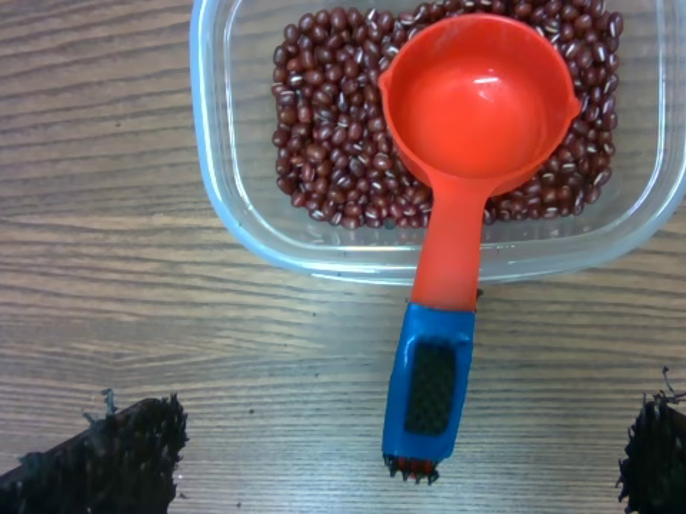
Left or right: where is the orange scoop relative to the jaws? right
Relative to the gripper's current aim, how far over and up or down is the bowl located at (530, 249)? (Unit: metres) right: 0.039 / up: 0.010
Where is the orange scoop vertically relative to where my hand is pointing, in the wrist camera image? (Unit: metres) up: 0.057
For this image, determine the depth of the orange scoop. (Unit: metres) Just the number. 0.176
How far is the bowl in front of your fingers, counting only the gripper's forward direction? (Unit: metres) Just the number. 0.067
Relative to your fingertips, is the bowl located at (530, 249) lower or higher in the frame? higher
